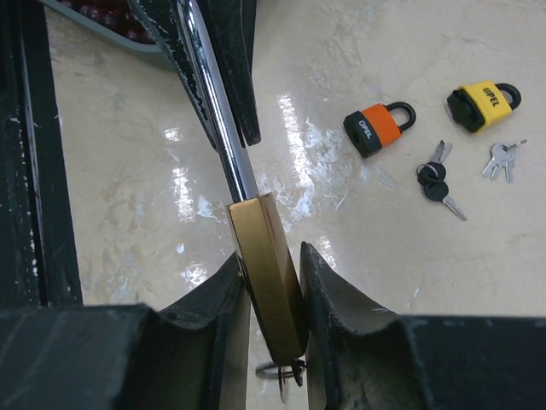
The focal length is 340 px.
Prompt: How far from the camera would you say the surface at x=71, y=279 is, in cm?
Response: From the viewpoint of this photo, the surface at x=71, y=279 is 34.1 centimeters away.

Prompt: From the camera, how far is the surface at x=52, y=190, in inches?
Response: The surface at x=52, y=190 lies at roughly 14.1 inches from the camera.

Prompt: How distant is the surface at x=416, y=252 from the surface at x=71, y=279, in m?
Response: A string stretched from the surface at x=71, y=279 to the surface at x=416, y=252 would measure 0.351 meters.

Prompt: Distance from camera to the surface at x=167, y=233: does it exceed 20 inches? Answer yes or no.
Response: No.

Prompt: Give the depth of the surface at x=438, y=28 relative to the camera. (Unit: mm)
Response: The estimated depth of the surface at x=438, y=28 from the camera is 376 millimeters.

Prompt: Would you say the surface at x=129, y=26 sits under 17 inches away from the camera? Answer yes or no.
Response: Yes.

